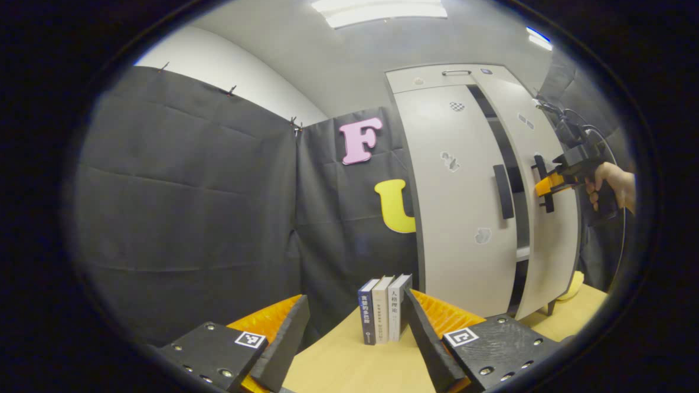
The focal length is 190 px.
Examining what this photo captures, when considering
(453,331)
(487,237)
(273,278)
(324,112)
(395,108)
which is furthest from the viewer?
(324,112)

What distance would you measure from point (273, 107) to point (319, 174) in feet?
3.959

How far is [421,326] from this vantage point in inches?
3.22

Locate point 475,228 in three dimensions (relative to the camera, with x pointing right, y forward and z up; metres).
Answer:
(0.316, 0.391, -0.089)

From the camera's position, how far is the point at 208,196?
656 mm

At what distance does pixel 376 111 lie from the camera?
1.270m

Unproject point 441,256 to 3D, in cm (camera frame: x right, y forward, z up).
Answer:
(23.7, 42.0, -17.3)

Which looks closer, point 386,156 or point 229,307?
point 229,307

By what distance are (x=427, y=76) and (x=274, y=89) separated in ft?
6.305

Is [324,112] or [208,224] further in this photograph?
[324,112]

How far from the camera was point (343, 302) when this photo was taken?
1063 mm

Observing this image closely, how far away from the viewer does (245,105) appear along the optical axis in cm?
90.0

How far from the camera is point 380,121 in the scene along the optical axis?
122.3cm

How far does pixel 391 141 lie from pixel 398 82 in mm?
631

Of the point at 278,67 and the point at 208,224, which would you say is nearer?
the point at 208,224

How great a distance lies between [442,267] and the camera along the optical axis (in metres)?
0.413

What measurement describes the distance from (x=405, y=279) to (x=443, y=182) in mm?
418

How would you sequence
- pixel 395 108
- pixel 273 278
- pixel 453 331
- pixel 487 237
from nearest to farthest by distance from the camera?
pixel 453 331, pixel 487 237, pixel 395 108, pixel 273 278

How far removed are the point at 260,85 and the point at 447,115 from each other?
1946mm

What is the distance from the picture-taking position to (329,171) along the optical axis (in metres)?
1.221

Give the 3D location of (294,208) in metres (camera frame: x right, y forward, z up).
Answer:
(-0.355, 1.187, -0.088)

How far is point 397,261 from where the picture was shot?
994mm

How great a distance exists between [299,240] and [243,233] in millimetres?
437
